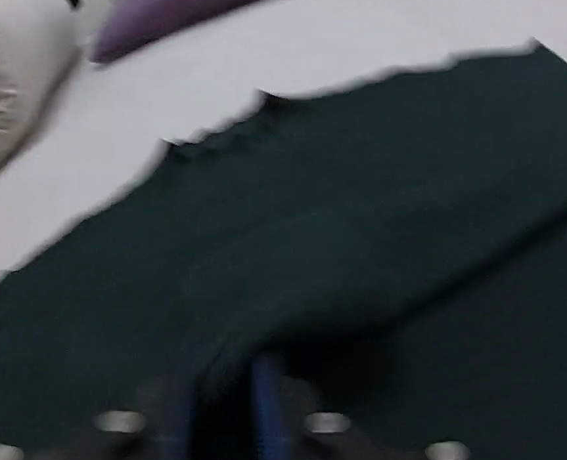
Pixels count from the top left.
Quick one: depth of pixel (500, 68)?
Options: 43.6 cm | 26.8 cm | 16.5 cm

26.8 cm

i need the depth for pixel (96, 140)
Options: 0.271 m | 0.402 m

0.402 m

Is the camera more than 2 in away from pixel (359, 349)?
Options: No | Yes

Yes

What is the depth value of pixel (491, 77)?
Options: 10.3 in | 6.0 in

10.3 in

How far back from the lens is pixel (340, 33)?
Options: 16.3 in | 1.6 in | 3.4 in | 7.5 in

16.3 in

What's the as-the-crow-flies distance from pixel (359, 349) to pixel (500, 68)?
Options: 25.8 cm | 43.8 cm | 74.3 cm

25.8 cm

